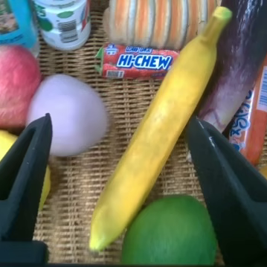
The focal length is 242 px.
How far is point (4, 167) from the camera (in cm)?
8.9
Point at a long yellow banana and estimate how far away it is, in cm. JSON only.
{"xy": [163, 134], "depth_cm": 19.8}
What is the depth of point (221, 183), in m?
0.096
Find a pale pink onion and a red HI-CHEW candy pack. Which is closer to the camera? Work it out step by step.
Pale pink onion: pixel (69, 115), depth ≈ 18.0 cm
Red HI-CHEW candy pack: pixel (139, 61), depth ≈ 22.8 cm
Comparison: 18.0 < 22.8
Answer: pale pink onion
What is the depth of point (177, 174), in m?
0.229
